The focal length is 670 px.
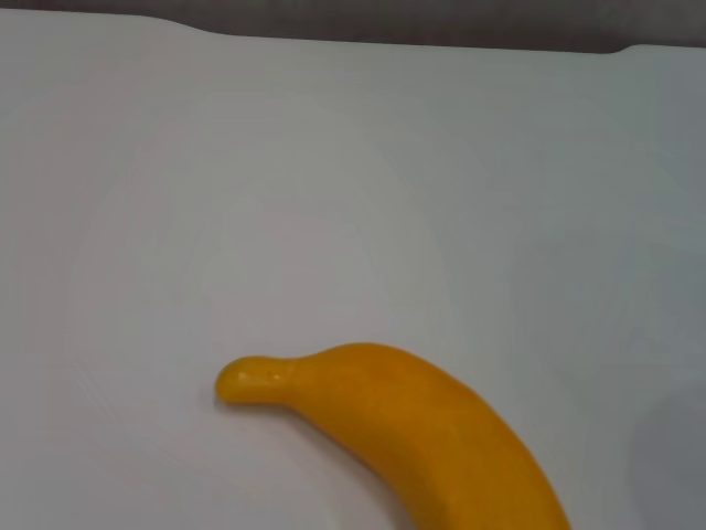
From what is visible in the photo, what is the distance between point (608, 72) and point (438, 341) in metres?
0.355

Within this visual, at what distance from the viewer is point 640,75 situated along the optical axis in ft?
1.758

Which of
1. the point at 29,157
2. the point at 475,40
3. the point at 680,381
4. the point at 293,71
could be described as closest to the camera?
the point at 680,381

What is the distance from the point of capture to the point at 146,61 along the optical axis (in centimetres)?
42.3

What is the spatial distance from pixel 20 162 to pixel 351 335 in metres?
0.186

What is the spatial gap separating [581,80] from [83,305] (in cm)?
40.5

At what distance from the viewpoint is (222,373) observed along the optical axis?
0.236 meters

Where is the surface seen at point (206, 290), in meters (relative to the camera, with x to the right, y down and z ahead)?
(-0.058, 0.010, 0.282)

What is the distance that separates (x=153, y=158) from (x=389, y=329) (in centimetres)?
15.9

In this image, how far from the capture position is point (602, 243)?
35.0 cm

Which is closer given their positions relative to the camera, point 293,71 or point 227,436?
point 227,436

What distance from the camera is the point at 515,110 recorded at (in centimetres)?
45.5

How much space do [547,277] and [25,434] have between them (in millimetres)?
229

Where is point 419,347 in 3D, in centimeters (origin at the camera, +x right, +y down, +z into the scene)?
(3.0, 3.2, 27.4)

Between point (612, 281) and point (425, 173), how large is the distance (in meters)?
0.115

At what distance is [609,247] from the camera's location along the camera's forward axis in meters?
0.347

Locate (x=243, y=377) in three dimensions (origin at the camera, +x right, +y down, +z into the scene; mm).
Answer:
(-35, 38, 232)

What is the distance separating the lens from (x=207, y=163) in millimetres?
353

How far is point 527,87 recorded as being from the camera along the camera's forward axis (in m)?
0.486

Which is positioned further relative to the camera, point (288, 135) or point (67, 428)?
point (288, 135)

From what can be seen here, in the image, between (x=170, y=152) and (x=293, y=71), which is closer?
(x=170, y=152)

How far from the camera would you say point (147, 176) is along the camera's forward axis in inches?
13.29

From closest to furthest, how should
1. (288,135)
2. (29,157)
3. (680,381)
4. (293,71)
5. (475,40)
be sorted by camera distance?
1. (680,381)
2. (29,157)
3. (288,135)
4. (293,71)
5. (475,40)
